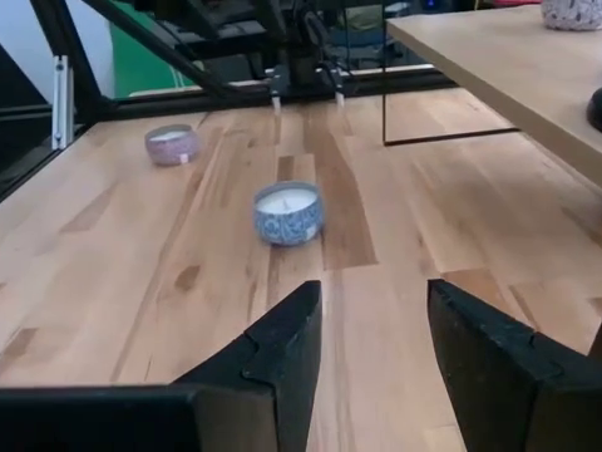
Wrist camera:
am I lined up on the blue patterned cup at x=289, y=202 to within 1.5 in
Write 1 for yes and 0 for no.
0
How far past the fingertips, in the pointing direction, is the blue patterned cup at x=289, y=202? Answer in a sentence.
In the gripper's forward direction, the gap from the tips to the blue patterned cup at x=289, y=202 measures 24.7 cm.
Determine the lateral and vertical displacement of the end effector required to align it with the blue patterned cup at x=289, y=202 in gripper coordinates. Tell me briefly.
Move the gripper 5.9 cm left and 5.2 cm down.
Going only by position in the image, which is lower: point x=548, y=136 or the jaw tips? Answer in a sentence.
The jaw tips are lower in the image.
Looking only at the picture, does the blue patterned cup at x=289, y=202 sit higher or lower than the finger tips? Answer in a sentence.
In the picture, the blue patterned cup at x=289, y=202 appears higher than the finger tips.
